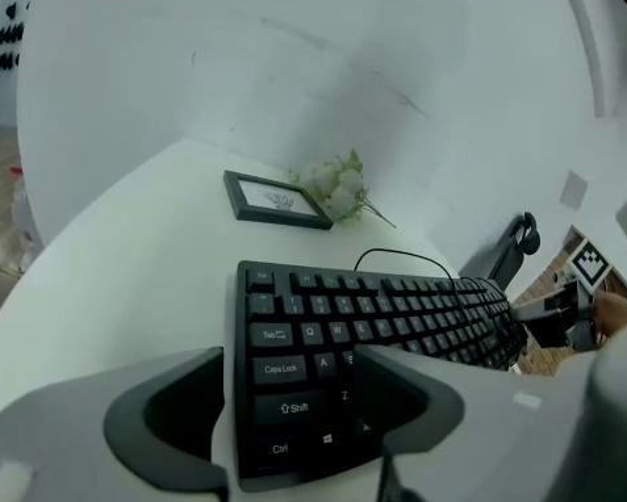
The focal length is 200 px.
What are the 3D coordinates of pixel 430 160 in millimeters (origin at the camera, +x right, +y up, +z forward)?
(340, 259, 508)

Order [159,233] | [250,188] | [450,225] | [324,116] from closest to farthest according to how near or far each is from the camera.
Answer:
[159,233]
[250,188]
[324,116]
[450,225]

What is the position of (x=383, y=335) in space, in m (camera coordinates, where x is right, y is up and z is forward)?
(0.046, -0.055, 0.120)

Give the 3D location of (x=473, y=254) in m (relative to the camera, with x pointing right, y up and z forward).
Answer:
(0.809, -0.014, 0.865)

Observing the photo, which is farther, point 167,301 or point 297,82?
point 297,82

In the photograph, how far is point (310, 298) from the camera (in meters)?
0.12

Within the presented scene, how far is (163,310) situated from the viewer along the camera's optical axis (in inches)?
4.47

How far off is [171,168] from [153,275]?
0.20 m

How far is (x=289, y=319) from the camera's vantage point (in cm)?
11.3

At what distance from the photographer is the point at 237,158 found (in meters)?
0.38

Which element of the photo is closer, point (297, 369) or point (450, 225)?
point (297, 369)

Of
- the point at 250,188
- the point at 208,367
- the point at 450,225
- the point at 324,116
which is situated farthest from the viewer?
the point at 450,225

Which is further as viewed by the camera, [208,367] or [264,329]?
[264,329]

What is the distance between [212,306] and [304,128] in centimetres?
41.6

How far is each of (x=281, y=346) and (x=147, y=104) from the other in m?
0.52

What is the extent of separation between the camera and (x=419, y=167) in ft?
1.69

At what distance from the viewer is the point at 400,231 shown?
528 millimetres

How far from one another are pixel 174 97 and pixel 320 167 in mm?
342

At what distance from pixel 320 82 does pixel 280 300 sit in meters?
0.45

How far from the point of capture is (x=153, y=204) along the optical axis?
0.576 ft

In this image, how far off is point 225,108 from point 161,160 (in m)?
0.19

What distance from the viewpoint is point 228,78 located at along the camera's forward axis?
29.9cm

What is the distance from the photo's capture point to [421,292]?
0.508 feet
